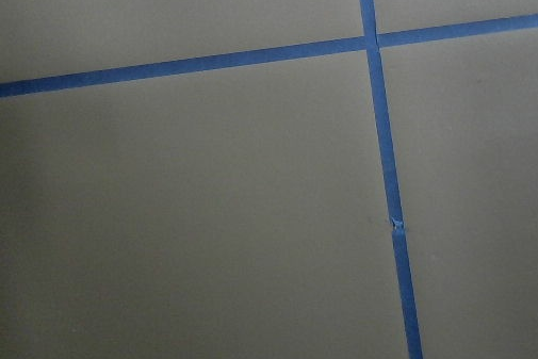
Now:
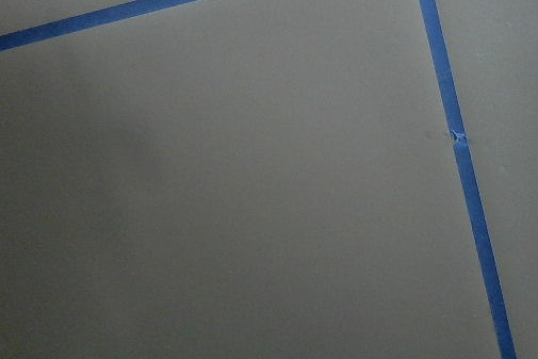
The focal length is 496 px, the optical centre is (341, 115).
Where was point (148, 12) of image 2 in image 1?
[122, 81]
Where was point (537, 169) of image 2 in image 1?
[465, 260]
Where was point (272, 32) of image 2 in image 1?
[236, 112]
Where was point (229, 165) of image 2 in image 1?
[181, 232]
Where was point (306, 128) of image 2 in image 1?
[258, 203]
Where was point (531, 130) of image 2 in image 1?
[462, 224]
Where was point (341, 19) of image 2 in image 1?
[301, 107]
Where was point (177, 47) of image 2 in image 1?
[145, 116]
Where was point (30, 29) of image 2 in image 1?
[4, 84]
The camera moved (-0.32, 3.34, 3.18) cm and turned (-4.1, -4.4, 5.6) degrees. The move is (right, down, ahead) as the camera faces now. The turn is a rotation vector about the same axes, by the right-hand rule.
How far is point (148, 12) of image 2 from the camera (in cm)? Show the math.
Match in image 1: (122, 81)
Lens distortion: small
Without the rotation = (122, 81) rotated by (4.1, 4.4, -5.6) degrees = (161, 66)
Shift in y = 66 − 12 = 54 px
Pixels from centre = 66 − 115 = -49 px
Depth = (focal length × move down − pixels from centre × move ahead) ÷ shift = (496 × 3.34 − (-49) × 3.18) ÷ 54 = (1656.64 − (-155.82)) ÷ 54 = 1812.46 ÷ 54 = 33.6 cm
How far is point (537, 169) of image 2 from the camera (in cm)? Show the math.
Match in image 1: (465, 260)
Lens distortion: small
Without the rotation = (465, 260) rotated by (4.1, 4.4, -5.6) degrees = (516, 211)
Shift in y = 211 − 169 = 42 px
Pixels from centre = 211 − 115 = 96 px
Depth = (focal length × move down − pixels from centre × move ahead) ÷ shift = (496 × 3.34 − 96 × 3.18) ÷ 42 = (1656.64 − 305.28) ÷ 42 = 1351.36 ÷ 42 = 32.2 cm
